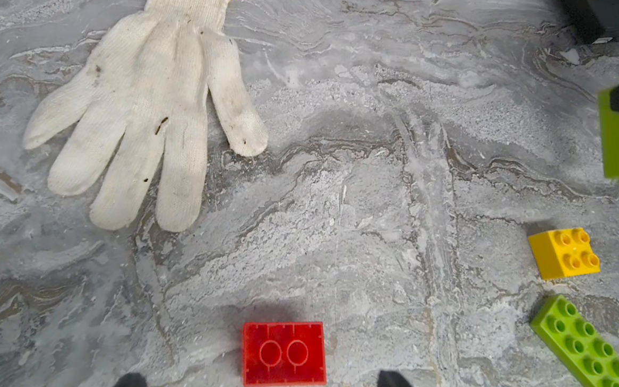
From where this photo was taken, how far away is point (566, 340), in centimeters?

Maybe 27.0 centimeters.

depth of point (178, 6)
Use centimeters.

That's 28.2 centimeters.

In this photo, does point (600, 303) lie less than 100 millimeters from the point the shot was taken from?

nope

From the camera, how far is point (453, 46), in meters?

Depth: 0.359 meters.

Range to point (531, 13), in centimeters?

I'd say 40.4 centimeters.

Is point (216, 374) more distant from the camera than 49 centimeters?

nope

